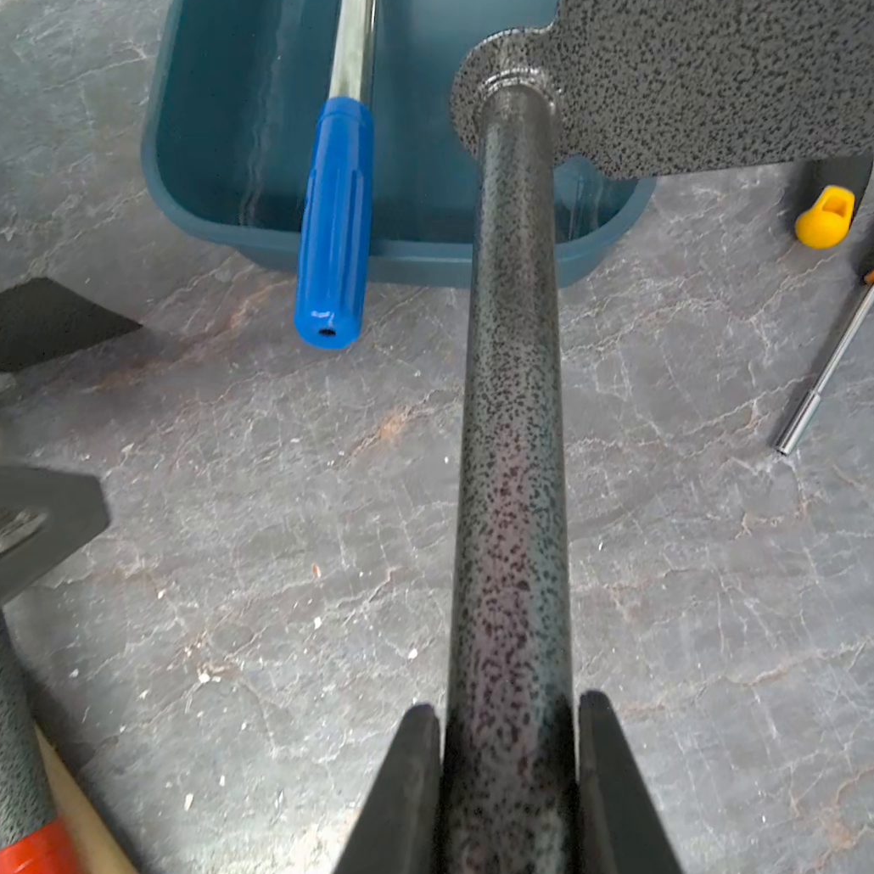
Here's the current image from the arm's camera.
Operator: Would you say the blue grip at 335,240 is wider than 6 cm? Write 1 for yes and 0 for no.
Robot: 0
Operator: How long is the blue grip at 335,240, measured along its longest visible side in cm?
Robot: 11.3 cm.
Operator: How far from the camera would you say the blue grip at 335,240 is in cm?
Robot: 22.6 cm.
